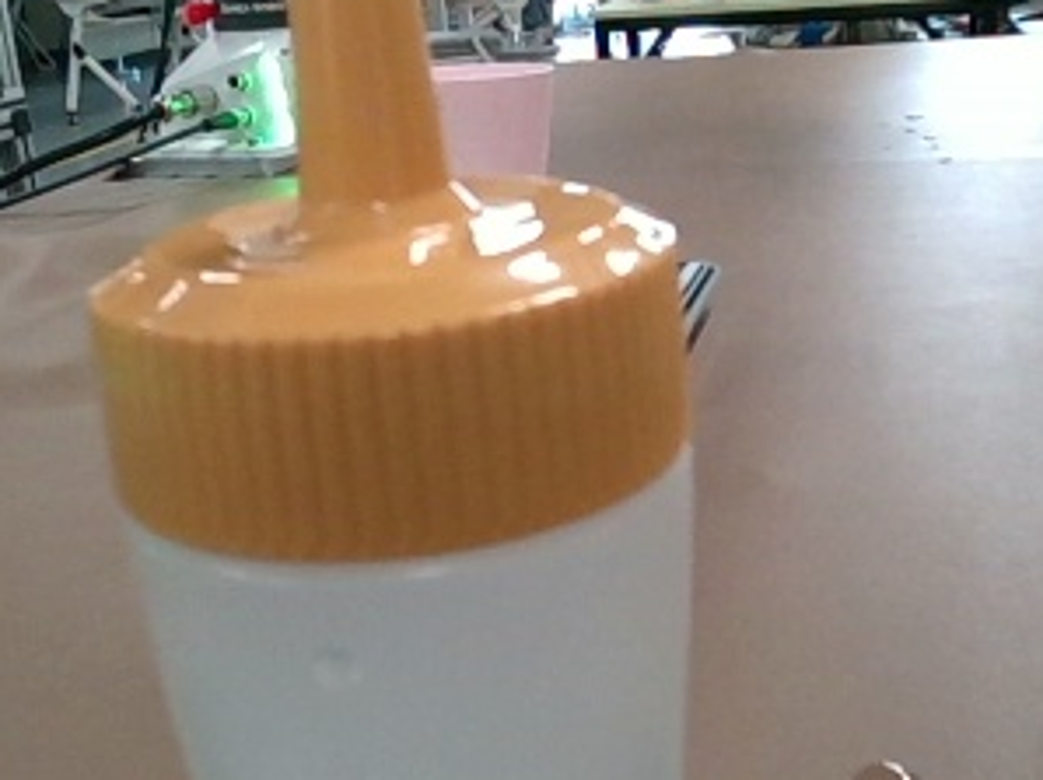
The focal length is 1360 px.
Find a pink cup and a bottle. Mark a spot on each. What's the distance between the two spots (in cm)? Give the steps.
Pink cup: pixel (491, 103), depth ~ 57.9 cm
Bottle: pixel (400, 452), depth ~ 10.0 cm
Difference across the image ~ 11.1 cm
Depth difference = 57.9 - 10.0 = 47.9 cm
Total distance = sqrt(difference across the image**2 + depth difference**2) = sqrt(11.1**2 + 47.9**2) = 49.2 cm
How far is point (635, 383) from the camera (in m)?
0.109
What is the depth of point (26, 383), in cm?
61.6
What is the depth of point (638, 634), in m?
0.116
